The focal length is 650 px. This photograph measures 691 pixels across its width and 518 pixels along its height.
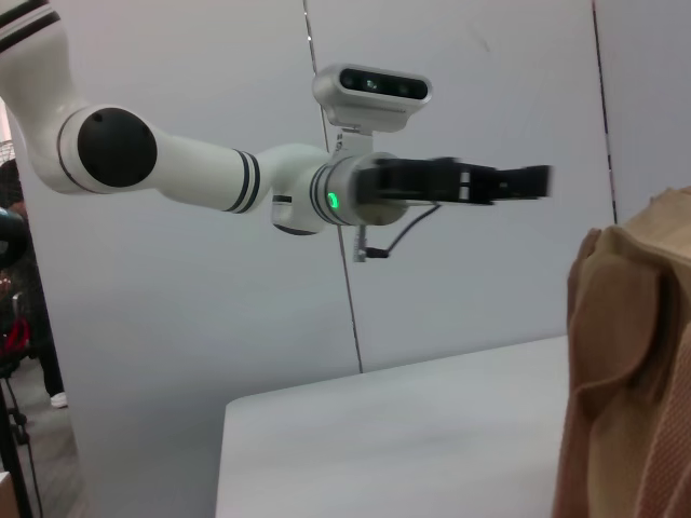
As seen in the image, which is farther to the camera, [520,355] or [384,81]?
[520,355]

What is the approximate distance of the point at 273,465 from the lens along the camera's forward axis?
0.649 m

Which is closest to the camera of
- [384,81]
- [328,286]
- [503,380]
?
[384,81]

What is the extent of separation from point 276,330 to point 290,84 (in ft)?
1.087

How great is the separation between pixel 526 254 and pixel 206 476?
54.0 centimetres

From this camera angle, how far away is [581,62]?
36.07 inches

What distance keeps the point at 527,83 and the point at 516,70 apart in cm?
2.3

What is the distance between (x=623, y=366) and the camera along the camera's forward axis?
29.8 cm

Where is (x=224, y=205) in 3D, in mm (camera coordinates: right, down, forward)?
(-112, -47, 566)

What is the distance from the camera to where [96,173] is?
0.477 m

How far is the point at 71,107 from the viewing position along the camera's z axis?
1.585 ft

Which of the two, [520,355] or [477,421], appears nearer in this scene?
[477,421]

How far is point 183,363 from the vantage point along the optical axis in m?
0.884

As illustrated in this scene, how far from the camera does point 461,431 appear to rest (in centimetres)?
65.9

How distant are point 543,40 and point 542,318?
38.7 cm

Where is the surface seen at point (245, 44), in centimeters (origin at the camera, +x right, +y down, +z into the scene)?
(-13.9, -28.1, 85.5)

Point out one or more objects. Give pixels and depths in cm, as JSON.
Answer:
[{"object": "grey wall panels", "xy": [475, 291], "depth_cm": 92.0}, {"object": "khaki food bag", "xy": [626, 367], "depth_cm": 29.6}, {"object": "white table", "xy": [389, 442], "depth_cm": 65.7}]

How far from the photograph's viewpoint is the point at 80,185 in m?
0.489
